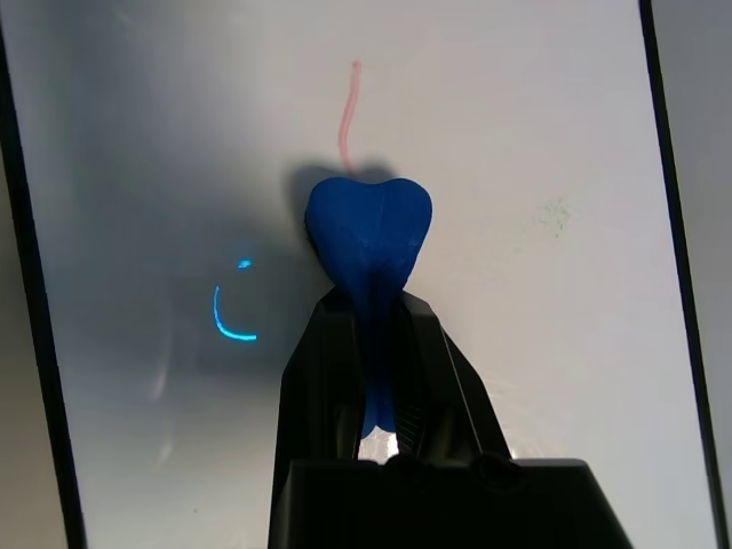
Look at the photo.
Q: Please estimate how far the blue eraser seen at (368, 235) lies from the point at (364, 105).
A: 5.2cm
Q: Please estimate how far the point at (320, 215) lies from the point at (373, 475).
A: 8.6cm
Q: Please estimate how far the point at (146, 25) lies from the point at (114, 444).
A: 13.1cm
